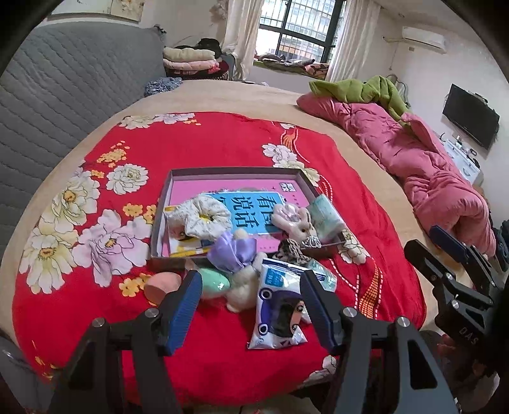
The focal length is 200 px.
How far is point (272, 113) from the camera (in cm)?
85.7
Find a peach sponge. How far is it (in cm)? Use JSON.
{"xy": [161, 285], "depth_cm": 21.2}
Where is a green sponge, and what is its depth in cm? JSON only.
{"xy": [215, 282], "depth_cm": 22.2}
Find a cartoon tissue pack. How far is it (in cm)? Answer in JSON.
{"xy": [277, 312], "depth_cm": 20.8}
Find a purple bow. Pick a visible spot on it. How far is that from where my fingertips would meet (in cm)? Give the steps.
Where the fingertips would meet: at (252, 273), depth: about 13.1 cm
Purple bow: at (232, 252), depth: about 22.6 cm
Ahead = object depth - fingertip depth = 22.6 - 13.1 = 9.5 cm
Right of the fingertips: about -2.3 cm
Down from the fingertips: about 0.0 cm
Distance = sqrt(ahead^2 + right^2 + down^2) = sqrt(9.5^2 + (-2.3)^2 + 0.0^2) = 9.8 cm
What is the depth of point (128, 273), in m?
0.224
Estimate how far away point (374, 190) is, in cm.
54.2
